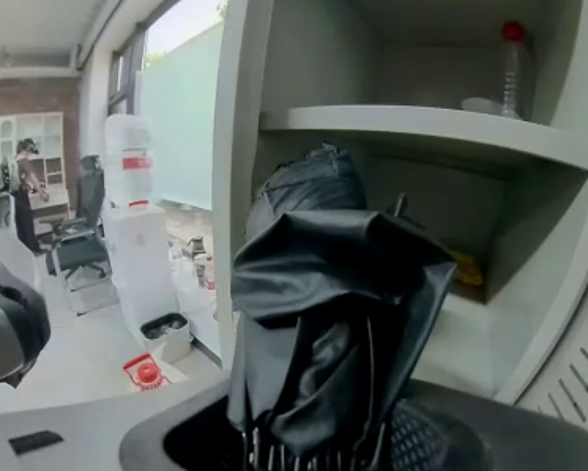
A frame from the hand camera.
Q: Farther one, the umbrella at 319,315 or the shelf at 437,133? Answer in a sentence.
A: Given the umbrella at 319,315 and the shelf at 437,133, the farther one from the lens is the shelf.
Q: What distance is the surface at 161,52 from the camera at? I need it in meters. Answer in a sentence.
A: Along the camera's viewing axis, the surface at 161,52 is 1.719 meters out.
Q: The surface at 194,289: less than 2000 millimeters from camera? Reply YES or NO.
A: YES
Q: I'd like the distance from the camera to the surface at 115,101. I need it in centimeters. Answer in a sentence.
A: Seen from the camera, the surface at 115,101 lies at a depth of 240.9 centimeters.
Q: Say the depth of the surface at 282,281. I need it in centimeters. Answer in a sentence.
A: The camera sees the surface at 282,281 at a depth of 7.8 centimeters.
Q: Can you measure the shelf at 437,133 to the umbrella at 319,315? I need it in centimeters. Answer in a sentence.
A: In the real scene, the shelf at 437,133 and the umbrella at 319,315 are separated by 15.5 centimeters, point to point.
